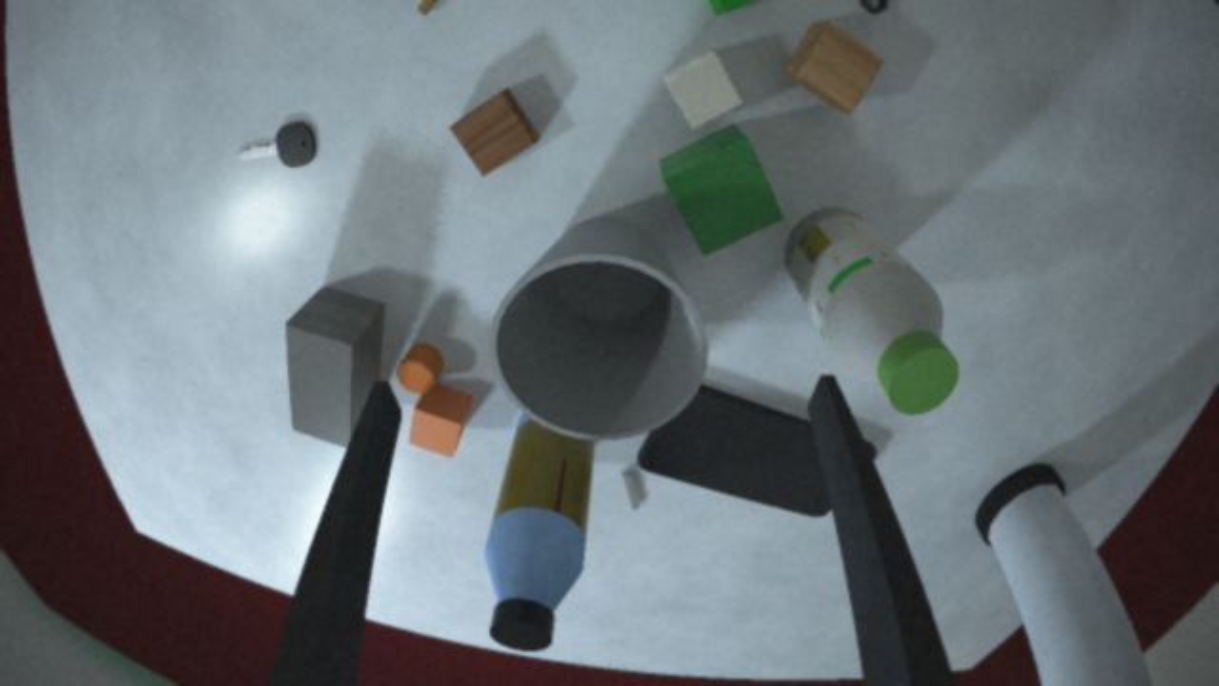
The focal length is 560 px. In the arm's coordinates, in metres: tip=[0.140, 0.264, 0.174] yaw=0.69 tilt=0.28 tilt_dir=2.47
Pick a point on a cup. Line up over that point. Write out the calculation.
Cup: pixel (600, 336)
Going straight down, the gripper lands at: (616, 259)
Offset right in the image ≈ -0.010 m
Offset up in the image ≈ -0.071 m
Image right, in the arm's axes = (cos(yaw), sin(yaw)) = (cos(0.69), sin(0.69)) = (0.771, 0.637)
Image up, in the arm's axes = (-sin(yaw), cos(yaw)) = (-0.637, 0.771)
Move = offset right × image right + offset up × image up = -0.010 × (0.771, 0.637) + (-0.071) × (-0.637, 0.771) = (0.038, -0.061) m
New position = tip + move = (0.140, 0.264) + (0.038, -0.061) = (0.178, 0.203) m
Distance to move = √(0.038² + (-0.061)²) = 0.072 m
Lined up already (within 0.02 m)? 0.072 ≥ 0.02, so no
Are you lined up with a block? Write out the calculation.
Block: pixel (496, 132)
Going straight down, the gripper lands at: (616, 259)
Offset right in the image ≈ -0.058 m
Offset up in the image ≈ 0.040 m
Image right, in the arm's axes = (cos(yaw), sin(yaw)) = (cos(0.69), sin(0.69)) = (0.771, 0.637)
Image up, in the arm's axes = (-sin(yaw), cos(yaw)) = (-0.637, 0.771)
Move = offset right × image right + offset up × image up = -0.058 × (0.771, 0.637) + 0.040 × (-0.637, 0.771) = (-0.070, -0.006) m
New position = tip + move = (0.140, 0.264) + (-0.070, -0.006) = (0.070, 0.258) m
Distance to move = √((-0.070)² + (-0.006)²) = 0.070 m
Lined up (within 0.02 m)? 0.070 ≥ 0.02, so no
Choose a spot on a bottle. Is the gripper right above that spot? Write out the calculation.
Bottle: pixel (871, 309)
Going straight down, the gripper lands at: (616, 259)
Offset right in the image ≈ 0.100 m
Offset up in the image ≈ -0.010 m
Image right, in the arm's axes = (cos(yaw), sin(yaw)) = (cos(0.69), sin(0.69)) = (0.771, 0.637)
Image up, in the arm's axes = (-sin(yaw), cos(yaw)) = (-0.637, 0.771)
Move = offset right × image right + offset up × image up = 0.100 × (0.771, 0.637) + (-0.010) × (-0.637, 0.771) = (0.083, 0.056) m
New position = tip + move = (0.140, 0.264) + (0.083, 0.056) = (0.223, 0.320) m
Distance to move = √(0.083² + 0.056²) = 0.100 m
Lined up (within 0.02 m)? 0.100 ≥ 0.02, so no
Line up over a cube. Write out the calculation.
Cube: pixel (720, 189)
Going straight down, the gripper lands at: (616, 259)
Offset right in the image ≈ 0.045 m
Offset up in the image ≈ 0.019 m
Image right, in the arm's axes = (cos(yaw), sin(yaw)) = (cos(0.69), sin(0.69)) = (0.771, 0.637)
Image up, in the arm's axes = (-sin(yaw), cos(yaw)) = (-0.637, 0.771)
Move = offset right × image right + offset up × image up = 0.045 × (0.771, 0.637) + 0.019 × (-0.637, 0.771) = (0.023, 0.043) m
New position = tip + move = (0.140, 0.264) + (0.023, 0.043) = (0.163, 0.307) m
Distance to move = √(0.023² + 0.043²) = 0.049 m
Lined up already (within 0.02 m)? 0.049 ≥ 0.02, so no
